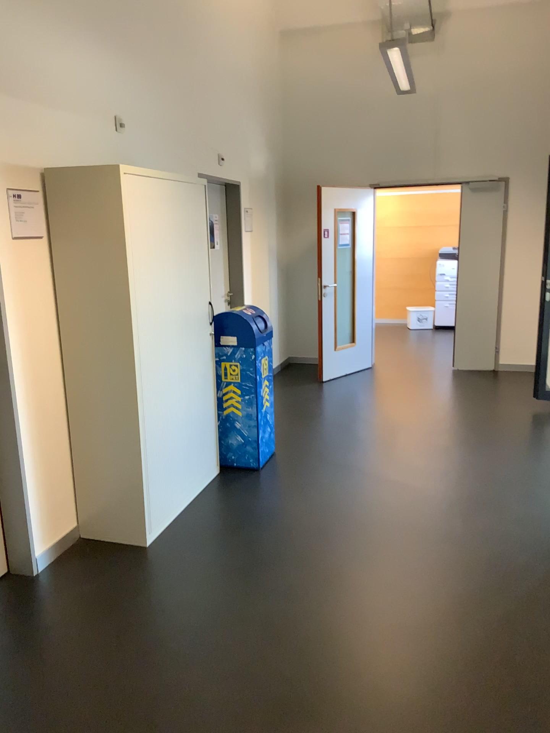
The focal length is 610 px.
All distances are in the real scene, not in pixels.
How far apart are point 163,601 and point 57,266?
1634 mm

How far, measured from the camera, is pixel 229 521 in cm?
341

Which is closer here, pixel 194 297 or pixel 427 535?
pixel 427 535

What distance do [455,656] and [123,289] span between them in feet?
6.86

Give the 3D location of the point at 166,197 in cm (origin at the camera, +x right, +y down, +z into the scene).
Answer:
(-56, -84, 320)

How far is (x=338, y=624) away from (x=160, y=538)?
1.15 meters

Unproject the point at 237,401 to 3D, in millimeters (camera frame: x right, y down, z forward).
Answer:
(-235, 277, 3971)

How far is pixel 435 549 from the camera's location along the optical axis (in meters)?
3.03

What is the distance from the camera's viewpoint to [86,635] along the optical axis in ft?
8.03

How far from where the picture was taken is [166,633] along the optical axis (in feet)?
8.05

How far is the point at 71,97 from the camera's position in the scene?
3.05 metres

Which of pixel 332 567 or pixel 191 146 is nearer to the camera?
pixel 332 567

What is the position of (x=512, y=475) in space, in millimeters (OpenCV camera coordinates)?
(1520, 744, 3877)

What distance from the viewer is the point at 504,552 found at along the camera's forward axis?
2.98 metres

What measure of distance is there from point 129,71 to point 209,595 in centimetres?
295

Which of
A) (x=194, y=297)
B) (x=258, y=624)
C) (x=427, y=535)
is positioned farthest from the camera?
(x=194, y=297)

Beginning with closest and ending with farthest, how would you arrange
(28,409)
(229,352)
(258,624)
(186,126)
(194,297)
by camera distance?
(258,624)
(28,409)
(194,297)
(229,352)
(186,126)

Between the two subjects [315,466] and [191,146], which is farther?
[191,146]

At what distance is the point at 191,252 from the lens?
3557mm

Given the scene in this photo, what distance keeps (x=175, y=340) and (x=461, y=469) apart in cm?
206

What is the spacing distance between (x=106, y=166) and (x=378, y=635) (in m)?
2.39

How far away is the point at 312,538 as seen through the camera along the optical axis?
3.18m

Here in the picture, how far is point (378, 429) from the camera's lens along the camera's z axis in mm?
4879
